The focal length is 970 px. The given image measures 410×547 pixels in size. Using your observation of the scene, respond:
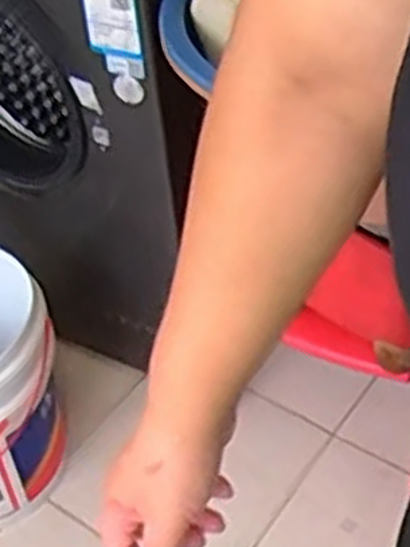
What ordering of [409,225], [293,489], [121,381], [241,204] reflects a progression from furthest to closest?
[121,381], [293,489], [241,204], [409,225]

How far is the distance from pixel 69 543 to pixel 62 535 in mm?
16

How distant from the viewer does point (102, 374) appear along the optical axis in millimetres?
1468

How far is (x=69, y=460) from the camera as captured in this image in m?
1.42

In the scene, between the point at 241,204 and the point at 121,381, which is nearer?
the point at 241,204

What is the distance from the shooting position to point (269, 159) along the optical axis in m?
0.44

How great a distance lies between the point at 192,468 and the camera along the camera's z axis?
0.53 m

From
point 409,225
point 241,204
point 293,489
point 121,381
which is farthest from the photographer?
point 121,381

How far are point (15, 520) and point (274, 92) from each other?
1.05 meters

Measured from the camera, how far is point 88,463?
1.42 meters

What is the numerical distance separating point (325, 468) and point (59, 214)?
0.51 meters

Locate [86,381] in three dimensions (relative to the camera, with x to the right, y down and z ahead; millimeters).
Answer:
(-174, 158, 1463)

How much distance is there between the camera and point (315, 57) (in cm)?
39.3

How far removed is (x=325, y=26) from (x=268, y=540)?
3.336ft

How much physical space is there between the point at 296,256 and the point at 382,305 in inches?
22.50

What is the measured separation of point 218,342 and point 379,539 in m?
0.91

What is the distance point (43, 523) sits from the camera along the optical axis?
135.2 cm

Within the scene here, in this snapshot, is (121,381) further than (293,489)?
Yes

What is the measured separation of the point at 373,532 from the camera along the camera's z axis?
131.1 centimetres

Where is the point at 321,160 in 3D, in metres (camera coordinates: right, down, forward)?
(0.054, -0.052, 0.437)

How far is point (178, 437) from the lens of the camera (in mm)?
518

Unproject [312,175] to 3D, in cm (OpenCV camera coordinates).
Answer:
(5.0, -4.5, 44.2)
